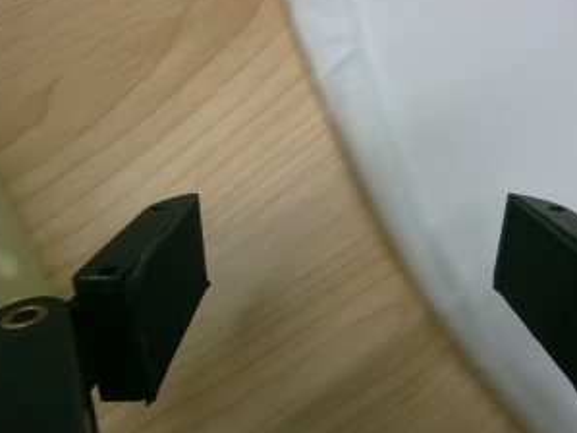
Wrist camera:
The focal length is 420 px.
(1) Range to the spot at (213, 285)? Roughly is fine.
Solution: Around 12 centimetres.
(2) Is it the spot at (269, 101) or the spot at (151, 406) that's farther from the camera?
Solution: I think the spot at (269, 101).
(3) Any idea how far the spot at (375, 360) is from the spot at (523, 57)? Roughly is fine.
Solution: 11 centimetres
